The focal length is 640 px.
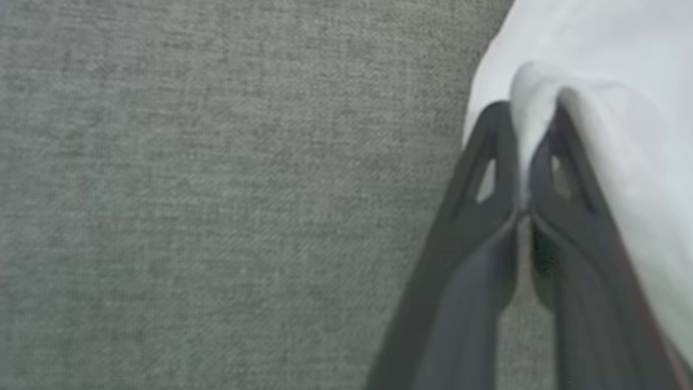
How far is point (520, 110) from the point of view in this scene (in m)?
0.09

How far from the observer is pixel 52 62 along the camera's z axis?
12.7cm

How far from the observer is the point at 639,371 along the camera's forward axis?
62mm

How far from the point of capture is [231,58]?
0.13 meters

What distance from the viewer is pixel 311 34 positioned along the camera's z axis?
0.434ft

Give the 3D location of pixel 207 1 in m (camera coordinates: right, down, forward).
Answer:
(-0.028, -0.039, 0.131)

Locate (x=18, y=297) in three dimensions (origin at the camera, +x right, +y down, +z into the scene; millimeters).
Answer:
(-53, 16, 123)

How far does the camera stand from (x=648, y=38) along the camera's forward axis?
0.435 feet

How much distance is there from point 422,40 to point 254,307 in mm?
62

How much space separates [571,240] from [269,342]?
0.07 meters

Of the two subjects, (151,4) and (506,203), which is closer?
(506,203)

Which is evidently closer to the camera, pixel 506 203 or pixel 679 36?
pixel 506 203

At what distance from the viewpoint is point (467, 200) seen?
0.08m

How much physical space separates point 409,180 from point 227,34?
0.05 meters

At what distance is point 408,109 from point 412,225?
0.079 ft

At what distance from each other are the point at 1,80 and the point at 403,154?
0.241 feet

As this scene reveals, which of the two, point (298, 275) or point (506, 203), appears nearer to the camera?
point (506, 203)

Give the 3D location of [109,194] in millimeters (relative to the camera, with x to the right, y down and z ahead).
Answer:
(-41, -1, 126)

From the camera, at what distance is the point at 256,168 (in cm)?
12.9

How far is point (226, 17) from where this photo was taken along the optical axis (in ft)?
0.43

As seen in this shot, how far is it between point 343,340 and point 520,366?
0.04m
